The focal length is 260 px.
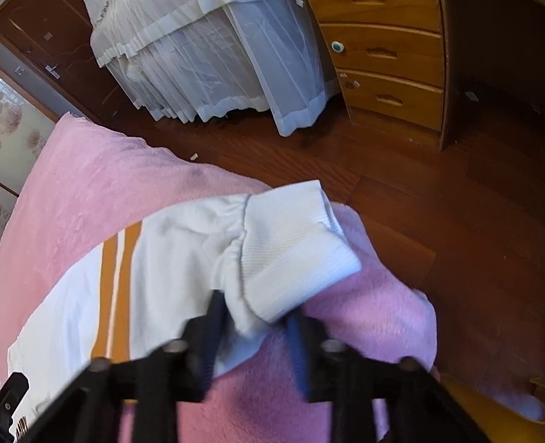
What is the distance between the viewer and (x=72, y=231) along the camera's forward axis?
9.87 inches

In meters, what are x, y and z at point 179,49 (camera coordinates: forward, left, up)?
(0.755, 0.332, 0.648)

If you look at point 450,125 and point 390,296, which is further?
point 450,125

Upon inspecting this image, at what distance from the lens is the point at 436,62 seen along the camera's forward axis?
40.8 cm

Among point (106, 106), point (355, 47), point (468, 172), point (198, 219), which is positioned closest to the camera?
point (198, 219)

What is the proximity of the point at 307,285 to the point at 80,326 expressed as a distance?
0.194 m

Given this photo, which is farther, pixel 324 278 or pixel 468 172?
pixel 468 172

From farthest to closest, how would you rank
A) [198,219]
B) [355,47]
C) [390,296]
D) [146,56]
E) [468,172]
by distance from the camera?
[146,56], [468,172], [355,47], [198,219], [390,296]

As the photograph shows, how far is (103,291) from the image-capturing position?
164 millimetres

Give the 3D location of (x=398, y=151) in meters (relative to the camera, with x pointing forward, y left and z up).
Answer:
(0.709, -0.391, 0.217)

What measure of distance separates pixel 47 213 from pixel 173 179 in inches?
14.07

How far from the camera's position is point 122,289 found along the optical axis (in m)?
0.150

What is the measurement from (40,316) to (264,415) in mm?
319

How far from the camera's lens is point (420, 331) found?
0.116 metres

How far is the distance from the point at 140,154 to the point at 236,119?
89.7 cm

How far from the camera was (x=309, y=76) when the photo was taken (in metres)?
0.730

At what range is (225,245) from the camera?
13.2cm

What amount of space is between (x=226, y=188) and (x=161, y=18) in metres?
0.859

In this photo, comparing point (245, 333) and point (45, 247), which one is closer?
point (245, 333)

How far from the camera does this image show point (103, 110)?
84.42 inches

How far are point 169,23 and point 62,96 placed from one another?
2.131 m

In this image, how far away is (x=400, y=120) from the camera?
667 millimetres

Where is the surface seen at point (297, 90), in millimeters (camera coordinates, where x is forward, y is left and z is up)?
(730, -84, 410)
